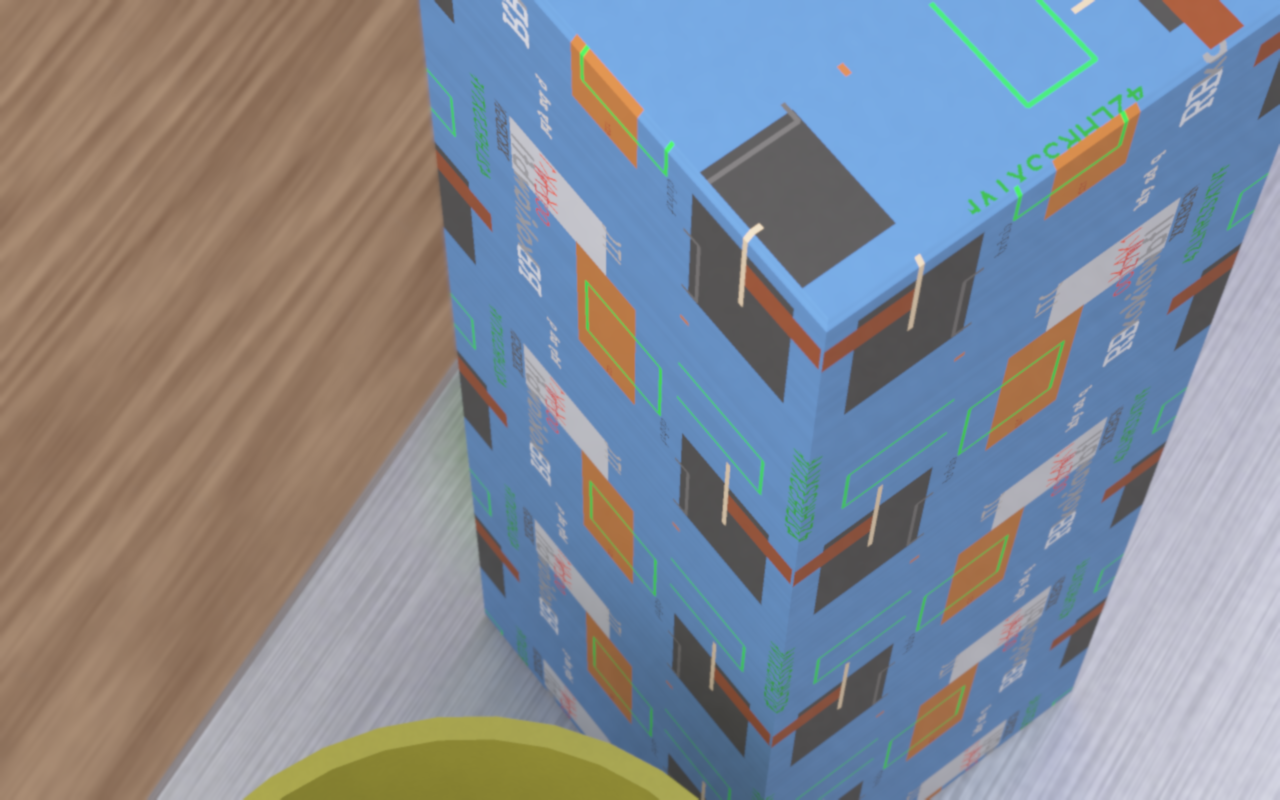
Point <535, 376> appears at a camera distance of 40.1 centimeters.
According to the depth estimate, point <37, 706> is 139.4 centimeters from the camera.
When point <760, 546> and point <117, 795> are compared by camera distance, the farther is point <117, 795>.
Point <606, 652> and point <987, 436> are 10.9 centimeters apart.
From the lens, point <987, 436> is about 36.4 centimeters away.
